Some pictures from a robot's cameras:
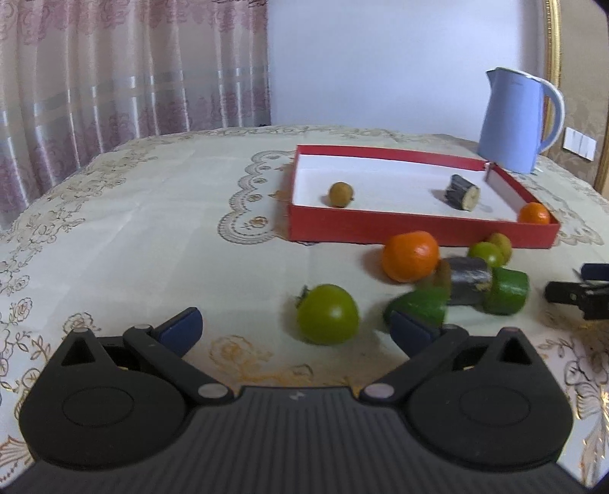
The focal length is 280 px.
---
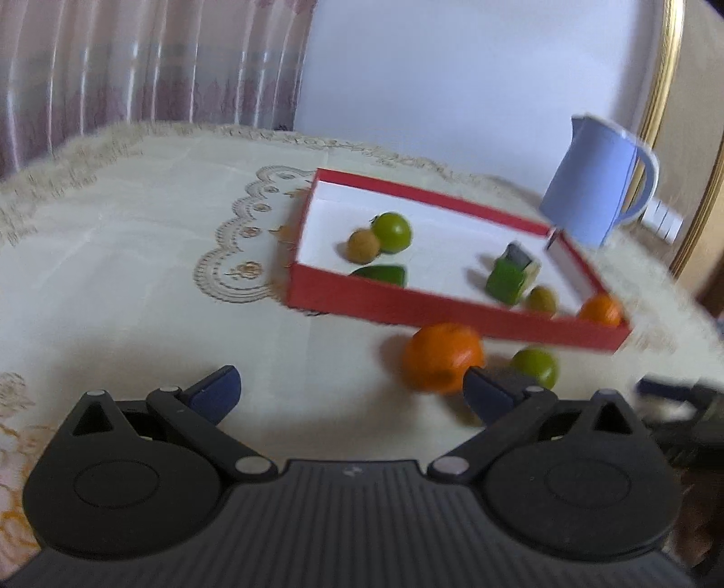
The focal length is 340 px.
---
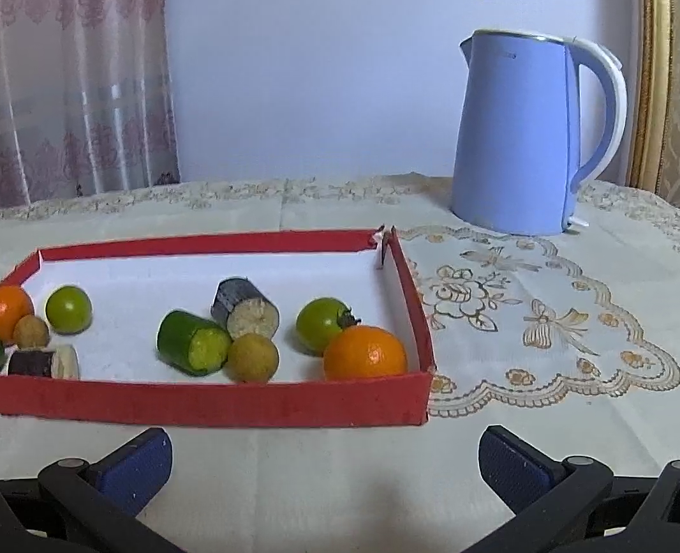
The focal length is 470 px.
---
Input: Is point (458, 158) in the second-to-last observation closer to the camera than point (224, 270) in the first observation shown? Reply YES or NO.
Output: NO
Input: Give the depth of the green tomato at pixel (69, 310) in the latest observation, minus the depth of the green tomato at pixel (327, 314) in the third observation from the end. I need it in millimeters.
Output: 150 millimeters
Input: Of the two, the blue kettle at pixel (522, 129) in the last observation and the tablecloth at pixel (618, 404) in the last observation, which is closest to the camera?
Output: The tablecloth
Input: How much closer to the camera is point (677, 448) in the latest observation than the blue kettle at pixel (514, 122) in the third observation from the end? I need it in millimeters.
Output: 229 millimeters
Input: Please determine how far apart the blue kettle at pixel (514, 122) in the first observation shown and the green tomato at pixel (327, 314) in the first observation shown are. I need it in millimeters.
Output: ~615 millimeters
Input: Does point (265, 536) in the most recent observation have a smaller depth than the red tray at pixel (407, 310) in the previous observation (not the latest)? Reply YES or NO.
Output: YES
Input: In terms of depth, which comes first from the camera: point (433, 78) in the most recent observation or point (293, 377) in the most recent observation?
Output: Point (293, 377) in the most recent observation
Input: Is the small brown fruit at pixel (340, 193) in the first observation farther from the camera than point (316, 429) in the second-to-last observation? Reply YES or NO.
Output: YES
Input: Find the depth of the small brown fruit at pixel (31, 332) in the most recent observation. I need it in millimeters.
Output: ~278 millimeters
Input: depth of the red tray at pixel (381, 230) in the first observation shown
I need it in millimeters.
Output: ~236 millimeters
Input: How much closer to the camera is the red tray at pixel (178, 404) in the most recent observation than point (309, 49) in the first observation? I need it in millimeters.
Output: 848 millimeters
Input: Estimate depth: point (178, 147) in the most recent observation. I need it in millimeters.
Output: ~1362 millimeters
